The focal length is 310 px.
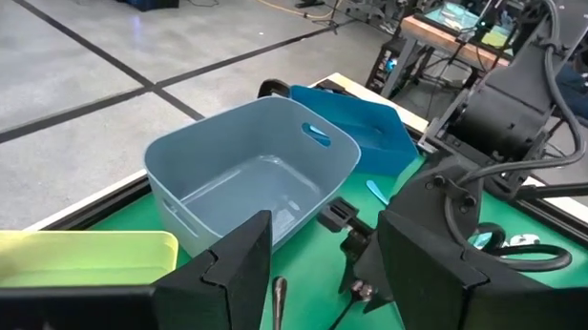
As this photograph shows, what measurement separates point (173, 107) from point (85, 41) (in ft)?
3.182

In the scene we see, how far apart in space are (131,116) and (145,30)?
1.236m

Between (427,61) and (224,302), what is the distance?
2930 millimetres

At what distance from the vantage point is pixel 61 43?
2.159 metres

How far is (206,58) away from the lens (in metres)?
2.510

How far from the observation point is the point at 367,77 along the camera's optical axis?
9.931 ft

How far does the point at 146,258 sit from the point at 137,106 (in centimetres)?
176.2

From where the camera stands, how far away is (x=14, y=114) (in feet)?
5.174

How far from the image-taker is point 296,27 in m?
3.534

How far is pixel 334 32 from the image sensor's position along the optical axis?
3.721m

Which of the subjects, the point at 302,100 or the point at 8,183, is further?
the point at 8,183

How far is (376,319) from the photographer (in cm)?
39.0

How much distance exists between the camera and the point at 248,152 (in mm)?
544

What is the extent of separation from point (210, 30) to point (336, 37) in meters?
1.478

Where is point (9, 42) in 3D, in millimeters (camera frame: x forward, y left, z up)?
(2010, 1835, 789)

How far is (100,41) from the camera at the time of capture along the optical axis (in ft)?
7.544

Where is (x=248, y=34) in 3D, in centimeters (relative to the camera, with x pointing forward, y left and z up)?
(306.9, 44.7, 128.4)

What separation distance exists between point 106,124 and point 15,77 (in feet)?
2.102

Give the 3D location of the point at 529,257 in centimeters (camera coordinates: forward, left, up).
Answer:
(55.3, -43.1, -16.9)

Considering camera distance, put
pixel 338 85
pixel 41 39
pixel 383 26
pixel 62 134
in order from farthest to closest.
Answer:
pixel 383 26, pixel 41 39, pixel 62 134, pixel 338 85

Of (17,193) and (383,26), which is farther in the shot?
(383,26)

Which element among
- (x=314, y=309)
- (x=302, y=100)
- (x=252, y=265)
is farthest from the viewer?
(x=302, y=100)
